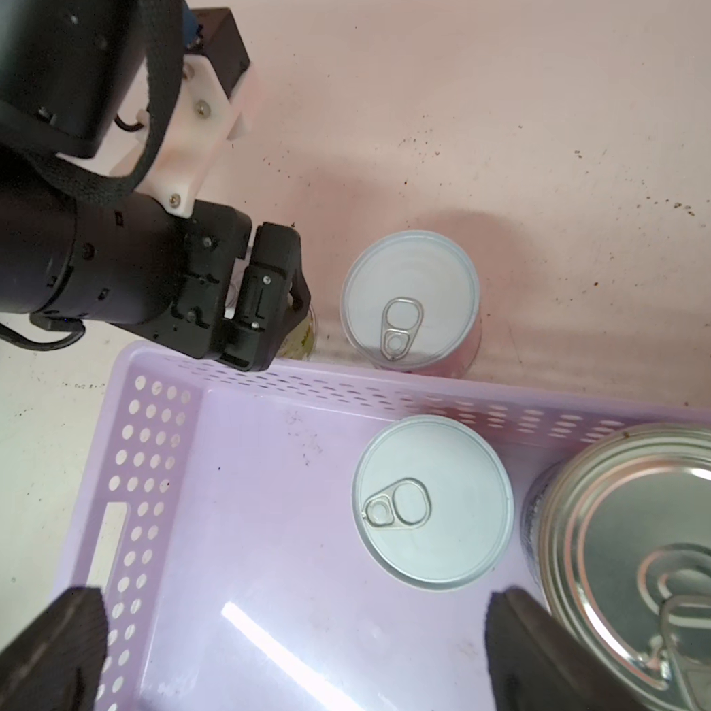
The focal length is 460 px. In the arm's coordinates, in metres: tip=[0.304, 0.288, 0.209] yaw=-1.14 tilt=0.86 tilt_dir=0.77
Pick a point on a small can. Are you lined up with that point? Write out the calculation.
Small can: at (409, 306)
Spot straight below the gripper: (409, 565)
Offset right in the picture ≈ 0.008 m
Offset up in the picture ≈ 0.124 m
Picture right, in the arm's axes = (cos(yaw), sin(yaw)) = (cos(-1.14), sin(-1.14)) = (0.418, -0.909)
Picture up, in the arm's axes = (-sin(yaw), cos(yaw)) = (0.909, 0.418)
Move = offset right * picture right + offset up * picture up = 0.008 * (0.418, -0.909) + 0.124 * (0.909, 0.418) = (0.116, 0.045) m
Target = tip + move = (0.304, 0.288) + (0.116, 0.045) = (0.420, 0.333) m
Distance to move = sqrt(0.116^2 + 0.045^2) = 0.124 m
Lined up (within 0.02 m)? 0.124 >= 0.02, so no
